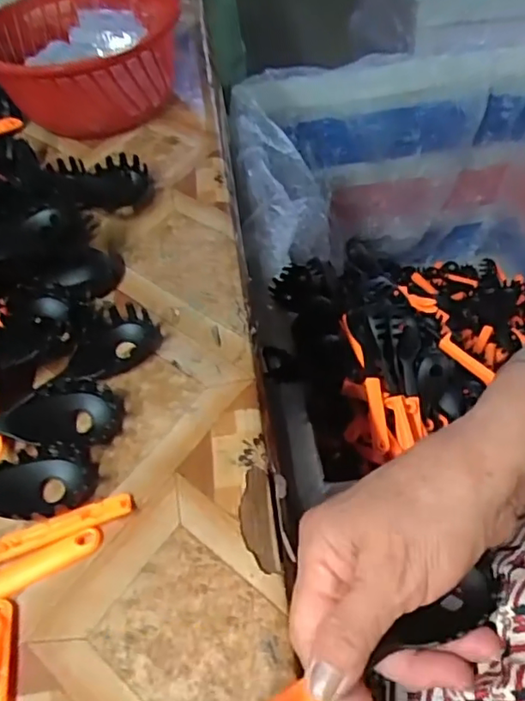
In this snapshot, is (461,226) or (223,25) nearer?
(223,25)

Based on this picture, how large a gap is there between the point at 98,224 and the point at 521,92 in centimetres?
98.2

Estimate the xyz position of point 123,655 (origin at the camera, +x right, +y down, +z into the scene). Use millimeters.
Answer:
(-62, 136, 253)

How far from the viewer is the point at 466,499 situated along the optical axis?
22.3 centimetres

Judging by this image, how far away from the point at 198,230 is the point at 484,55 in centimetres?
91.5

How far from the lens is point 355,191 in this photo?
3.956 feet

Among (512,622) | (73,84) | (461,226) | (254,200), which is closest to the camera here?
(512,622)

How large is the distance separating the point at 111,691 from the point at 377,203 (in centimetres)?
112.3

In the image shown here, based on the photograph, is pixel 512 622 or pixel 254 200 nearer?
pixel 512 622

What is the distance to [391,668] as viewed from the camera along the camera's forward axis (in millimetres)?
238

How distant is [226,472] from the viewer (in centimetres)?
30.7

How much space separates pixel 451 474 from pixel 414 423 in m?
0.36

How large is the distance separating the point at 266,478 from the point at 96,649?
0.365 ft

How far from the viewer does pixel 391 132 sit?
1.14 metres

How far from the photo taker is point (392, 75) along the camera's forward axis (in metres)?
1.10

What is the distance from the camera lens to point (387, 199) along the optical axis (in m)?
1.22

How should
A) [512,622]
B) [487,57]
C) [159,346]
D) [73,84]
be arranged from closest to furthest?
[512,622] < [159,346] < [73,84] < [487,57]

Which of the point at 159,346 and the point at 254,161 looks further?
the point at 254,161

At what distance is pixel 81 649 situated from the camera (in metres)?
0.26

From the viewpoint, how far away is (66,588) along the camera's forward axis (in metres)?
0.28

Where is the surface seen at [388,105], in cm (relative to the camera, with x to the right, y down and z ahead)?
(24.4, -47.0, 112.0)

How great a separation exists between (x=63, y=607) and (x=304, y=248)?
2.376 feet

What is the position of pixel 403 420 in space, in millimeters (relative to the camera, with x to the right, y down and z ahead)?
(141, 71, 566)
